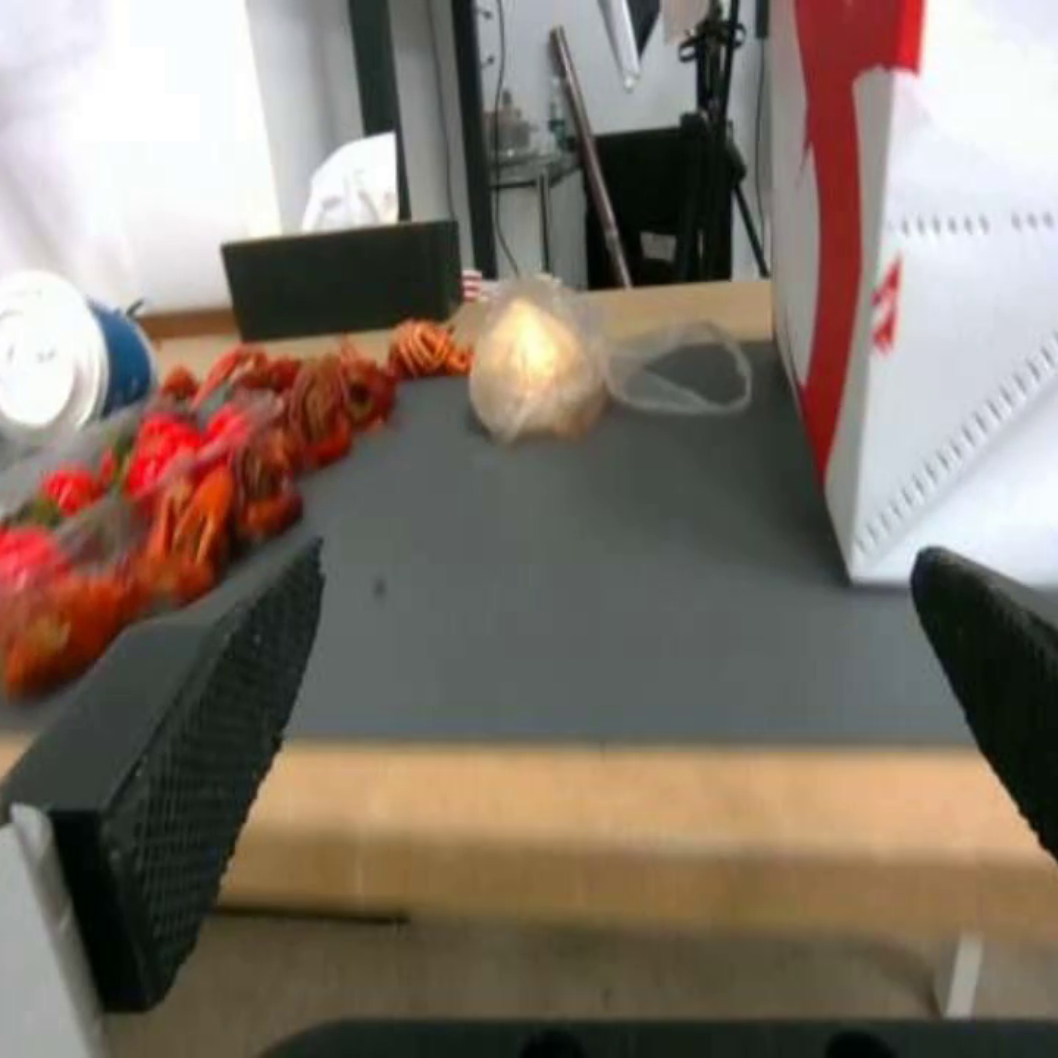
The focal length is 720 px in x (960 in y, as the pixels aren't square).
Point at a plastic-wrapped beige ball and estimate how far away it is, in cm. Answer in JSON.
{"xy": [535, 376], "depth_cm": 42.3}
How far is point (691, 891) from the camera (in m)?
0.184
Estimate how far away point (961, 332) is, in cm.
22.9
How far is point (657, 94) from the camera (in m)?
2.779
